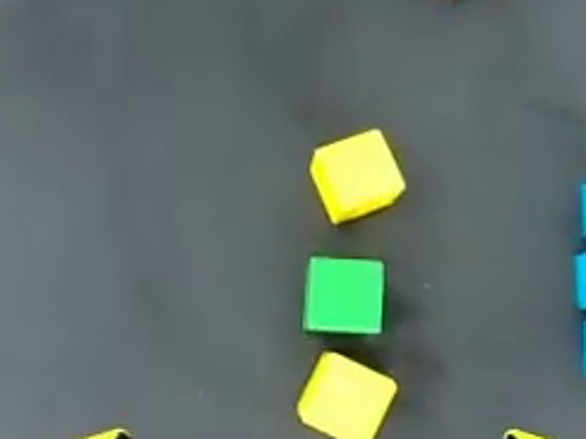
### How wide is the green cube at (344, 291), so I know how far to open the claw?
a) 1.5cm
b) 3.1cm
b

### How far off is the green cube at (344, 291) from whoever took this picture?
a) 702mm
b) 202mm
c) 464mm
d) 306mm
b

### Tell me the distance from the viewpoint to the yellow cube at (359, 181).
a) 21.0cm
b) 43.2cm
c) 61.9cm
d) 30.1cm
a

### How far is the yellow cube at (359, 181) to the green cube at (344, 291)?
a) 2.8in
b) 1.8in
b

